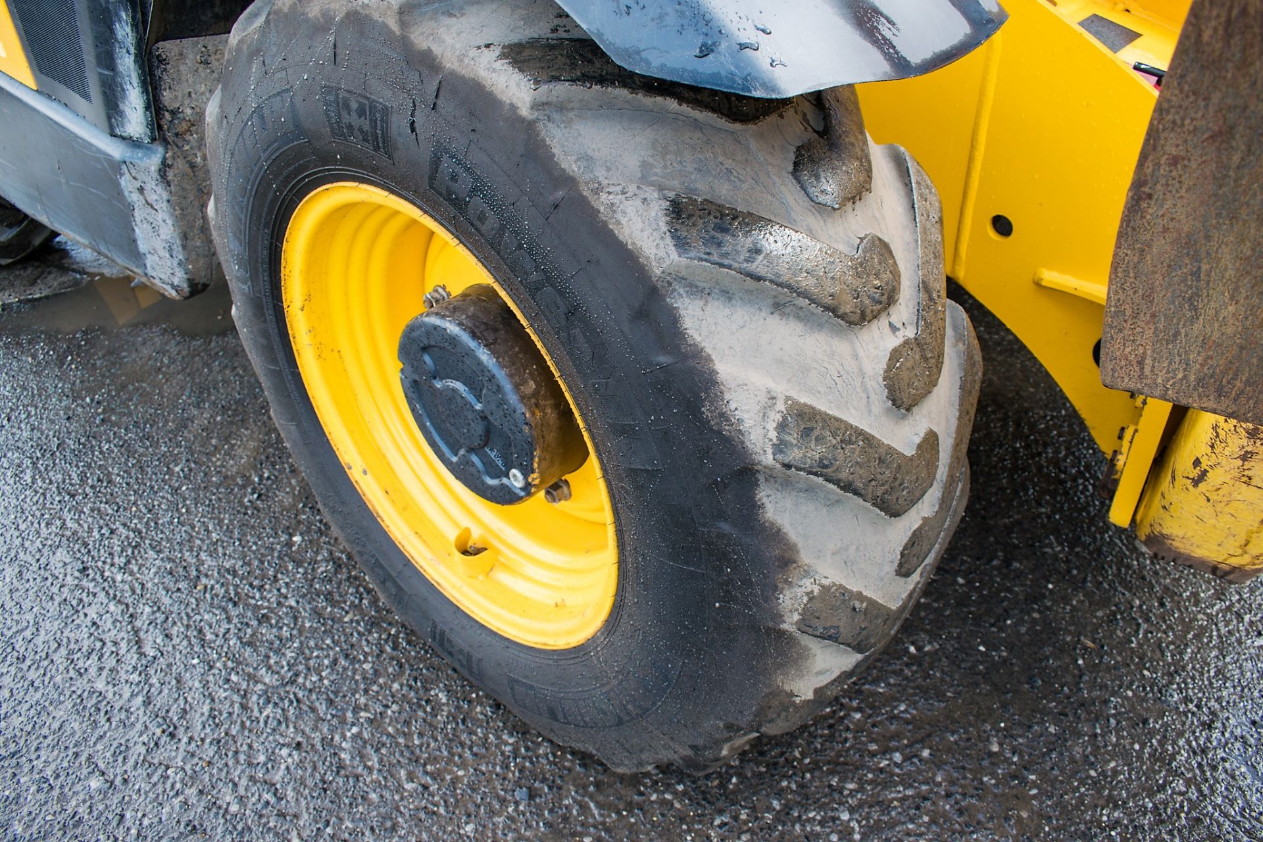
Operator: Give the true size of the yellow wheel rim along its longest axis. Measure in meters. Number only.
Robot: 0.66
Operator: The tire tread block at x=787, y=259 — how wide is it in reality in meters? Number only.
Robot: 0.05
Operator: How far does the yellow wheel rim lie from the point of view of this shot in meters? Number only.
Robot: 1.72
